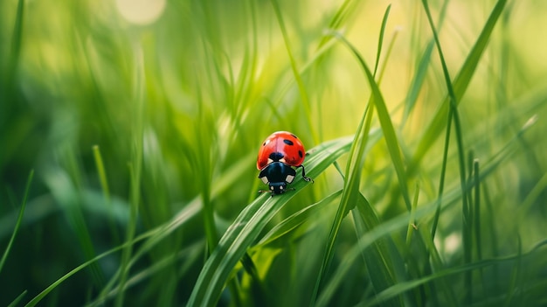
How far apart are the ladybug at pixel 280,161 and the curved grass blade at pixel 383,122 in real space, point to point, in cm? 1.7 cm
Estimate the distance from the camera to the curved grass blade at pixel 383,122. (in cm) 8.0 cm
